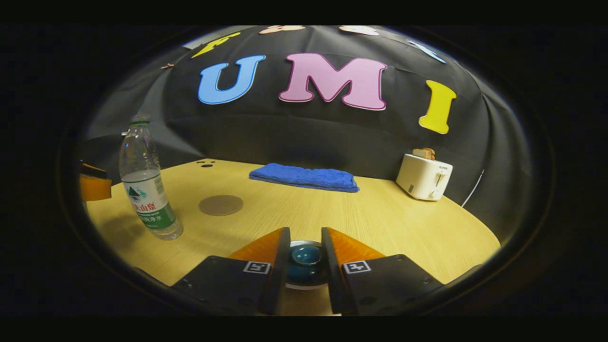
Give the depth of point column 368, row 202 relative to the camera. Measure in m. 0.371 m
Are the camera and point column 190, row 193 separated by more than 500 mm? no
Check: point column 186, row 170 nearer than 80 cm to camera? yes
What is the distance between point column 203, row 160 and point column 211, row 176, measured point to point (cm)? 29.8 cm
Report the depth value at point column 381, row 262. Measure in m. 0.066 m
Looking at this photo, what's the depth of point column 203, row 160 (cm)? 65.4 cm
